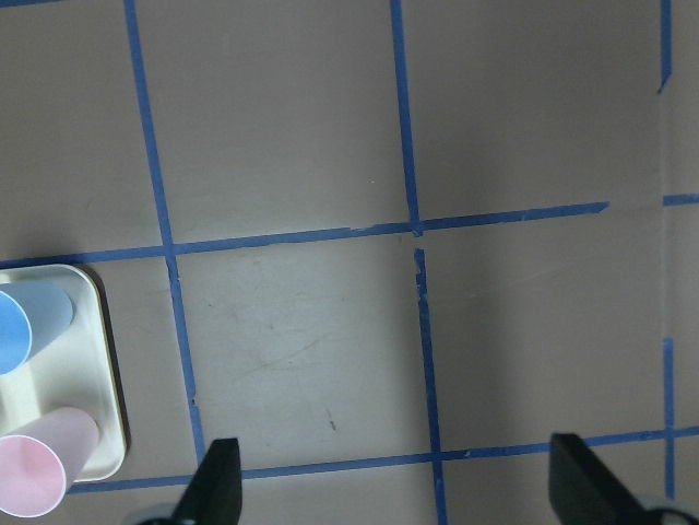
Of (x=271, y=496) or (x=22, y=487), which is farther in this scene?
(x=271, y=496)

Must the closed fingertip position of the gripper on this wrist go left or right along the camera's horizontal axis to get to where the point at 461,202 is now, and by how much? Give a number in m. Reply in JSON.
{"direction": "right", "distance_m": 0.092}

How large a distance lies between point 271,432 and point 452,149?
33.4 cm

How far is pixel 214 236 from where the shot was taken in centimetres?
48.8

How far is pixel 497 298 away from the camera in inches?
19.61

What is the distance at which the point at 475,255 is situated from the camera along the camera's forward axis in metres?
0.492

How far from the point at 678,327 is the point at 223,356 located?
455 mm

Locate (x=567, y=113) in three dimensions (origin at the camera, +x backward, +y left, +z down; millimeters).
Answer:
(-472, -200, -141)

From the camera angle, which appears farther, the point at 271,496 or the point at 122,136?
the point at 271,496

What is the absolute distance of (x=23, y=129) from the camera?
1.547 feet

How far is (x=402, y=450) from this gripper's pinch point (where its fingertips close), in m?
0.387

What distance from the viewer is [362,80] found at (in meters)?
0.467

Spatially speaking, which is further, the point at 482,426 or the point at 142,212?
the point at 482,426

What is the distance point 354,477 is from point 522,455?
175 millimetres

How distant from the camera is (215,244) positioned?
19.24 inches

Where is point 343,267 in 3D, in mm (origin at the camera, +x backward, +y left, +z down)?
(-493, 9, 3)

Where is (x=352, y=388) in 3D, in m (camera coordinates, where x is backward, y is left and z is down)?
(-0.511, 0.000, 0.125)

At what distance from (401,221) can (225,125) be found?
0.616 feet

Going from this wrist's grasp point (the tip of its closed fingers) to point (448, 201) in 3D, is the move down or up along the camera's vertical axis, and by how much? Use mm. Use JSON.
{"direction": "up", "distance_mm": 117}

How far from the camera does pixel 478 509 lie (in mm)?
531

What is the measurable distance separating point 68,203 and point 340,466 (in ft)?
1.223

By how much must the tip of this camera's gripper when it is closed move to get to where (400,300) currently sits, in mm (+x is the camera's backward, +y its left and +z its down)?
(-338, -34, -23)

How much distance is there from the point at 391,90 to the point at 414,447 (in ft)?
1.163

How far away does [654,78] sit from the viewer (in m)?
0.468

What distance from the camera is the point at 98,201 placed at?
0.482 m
